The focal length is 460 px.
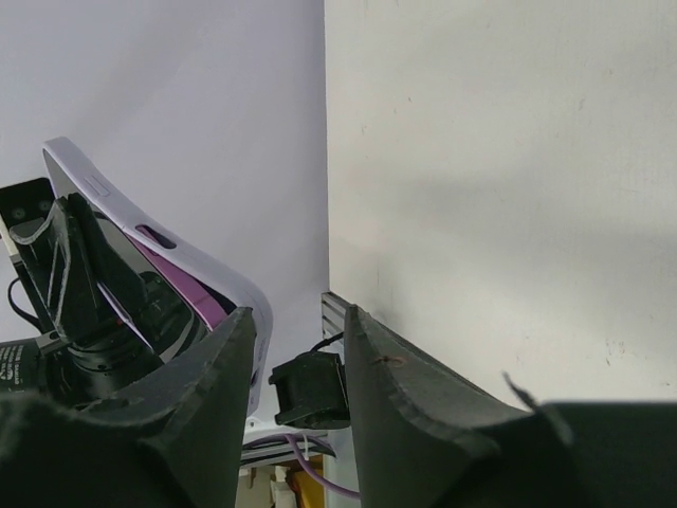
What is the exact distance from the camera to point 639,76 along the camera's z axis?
257mm

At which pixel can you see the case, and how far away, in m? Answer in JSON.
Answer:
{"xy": [172, 248], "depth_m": 0.169}

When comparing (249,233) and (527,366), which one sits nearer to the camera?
(527,366)

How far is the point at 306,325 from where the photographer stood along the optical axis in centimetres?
85.5

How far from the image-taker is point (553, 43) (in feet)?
1.02

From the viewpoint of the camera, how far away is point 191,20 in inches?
27.71

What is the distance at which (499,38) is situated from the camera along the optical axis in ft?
1.18

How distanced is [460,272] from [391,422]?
0.37 metres

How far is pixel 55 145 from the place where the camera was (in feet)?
0.66

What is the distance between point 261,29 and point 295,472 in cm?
324.1

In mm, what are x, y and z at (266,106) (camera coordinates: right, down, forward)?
(-123, -248, 763)

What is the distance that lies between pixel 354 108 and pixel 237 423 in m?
0.60

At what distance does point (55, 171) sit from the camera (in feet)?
0.68

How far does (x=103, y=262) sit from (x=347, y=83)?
1.705 feet

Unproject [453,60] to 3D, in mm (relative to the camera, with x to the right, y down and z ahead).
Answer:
(102, -173, 418)

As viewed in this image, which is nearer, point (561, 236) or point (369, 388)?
point (369, 388)

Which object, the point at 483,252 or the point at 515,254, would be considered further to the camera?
the point at 483,252

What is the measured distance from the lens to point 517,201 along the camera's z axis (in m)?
0.35
